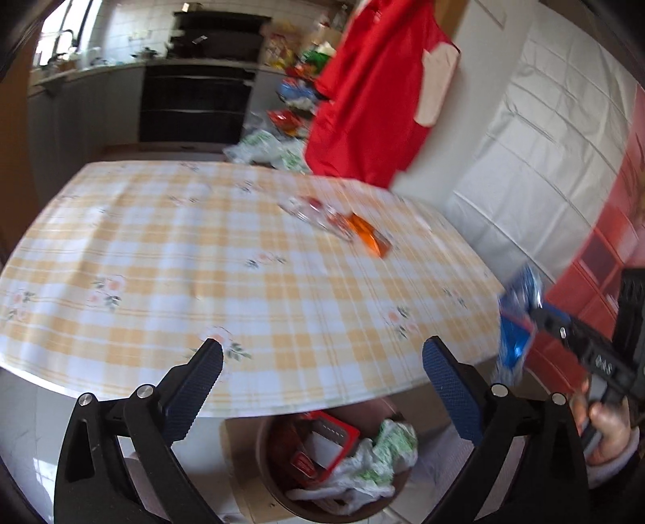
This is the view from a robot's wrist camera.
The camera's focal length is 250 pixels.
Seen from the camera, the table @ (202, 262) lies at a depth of thirty-four centimetres.
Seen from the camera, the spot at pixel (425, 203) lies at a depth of eighty-six centimetres.
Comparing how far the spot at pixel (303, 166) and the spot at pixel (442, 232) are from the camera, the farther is the spot at pixel (303, 166).
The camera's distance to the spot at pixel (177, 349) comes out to twenty-four centimetres.
